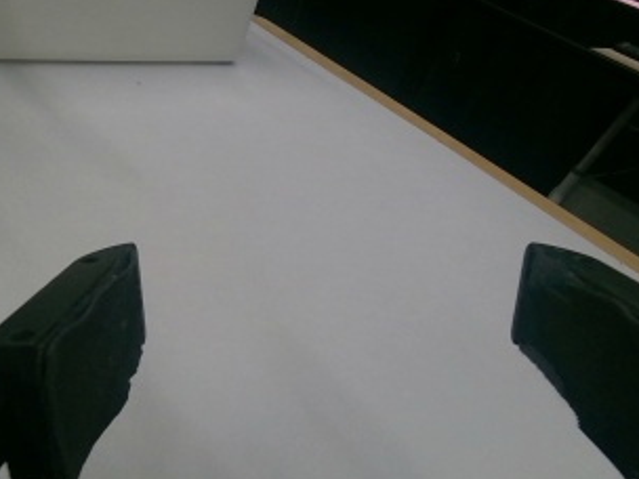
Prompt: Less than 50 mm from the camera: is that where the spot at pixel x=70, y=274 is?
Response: no

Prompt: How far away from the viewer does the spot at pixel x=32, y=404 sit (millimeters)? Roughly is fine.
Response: It's 58 mm away.

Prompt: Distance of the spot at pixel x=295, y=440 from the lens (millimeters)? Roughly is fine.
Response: Its depth is about 179 mm.

